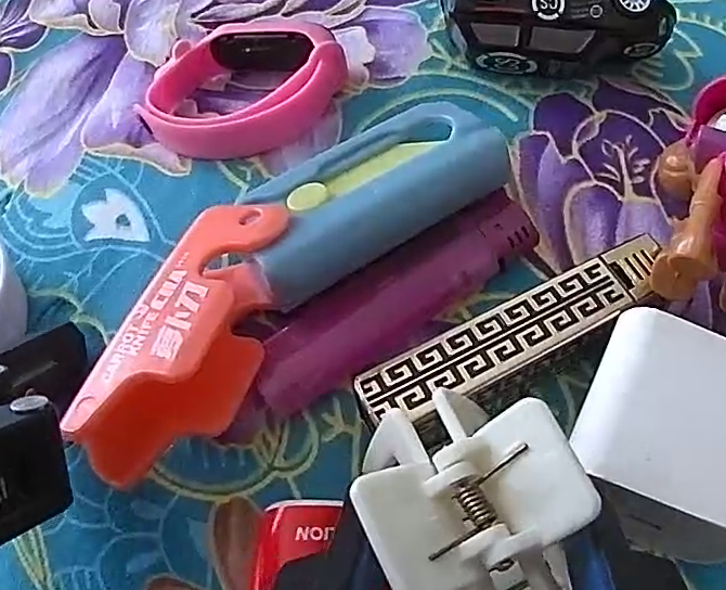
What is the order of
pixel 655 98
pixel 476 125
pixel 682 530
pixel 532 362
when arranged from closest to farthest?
pixel 682 530
pixel 532 362
pixel 476 125
pixel 655 98

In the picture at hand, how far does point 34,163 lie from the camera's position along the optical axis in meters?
0.21

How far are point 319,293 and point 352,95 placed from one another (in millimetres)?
80

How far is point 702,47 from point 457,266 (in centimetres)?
13.1

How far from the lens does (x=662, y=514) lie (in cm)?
11.2

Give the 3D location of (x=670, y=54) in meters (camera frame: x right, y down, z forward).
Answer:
(0.102, -0.085, 0.200)

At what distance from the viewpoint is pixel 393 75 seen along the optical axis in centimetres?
20.7

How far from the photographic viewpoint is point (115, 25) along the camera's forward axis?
24.5cm

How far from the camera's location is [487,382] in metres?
0.13

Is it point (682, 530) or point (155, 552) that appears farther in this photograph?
point (155, 552)

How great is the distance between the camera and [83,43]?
24.3cm

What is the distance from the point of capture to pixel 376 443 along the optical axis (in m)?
0.13

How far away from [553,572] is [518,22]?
0.496ft

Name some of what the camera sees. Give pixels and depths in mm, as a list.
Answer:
- gold-and-black patterned bar (517, 336): 139 mm
- white charger block (674, 434): 116 mm
- white spring clip (474, 510): 100 mm
- orange-and-blue carrot knife toy (279, 293): 150 mm

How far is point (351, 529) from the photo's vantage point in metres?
0.10

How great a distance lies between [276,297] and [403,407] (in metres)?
0.04

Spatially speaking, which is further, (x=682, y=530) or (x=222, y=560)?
(x=222, y=560)

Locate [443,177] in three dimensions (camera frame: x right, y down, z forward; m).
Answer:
(0.019, -0.029, 0.159)
